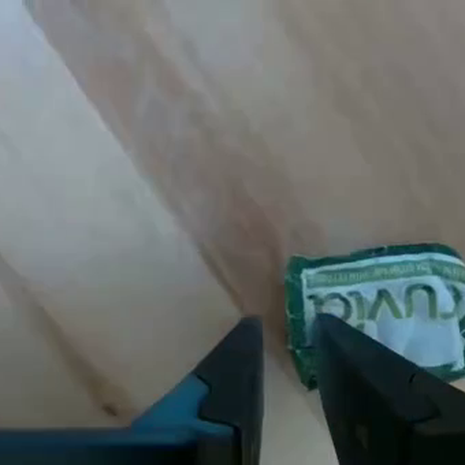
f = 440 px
quick check: the packet near (384, 313) left or right of the tool tip Right
how far up or down should you move the gripper, in its own frame, to line up on the packet near (384, 313)? 0.5 cm up
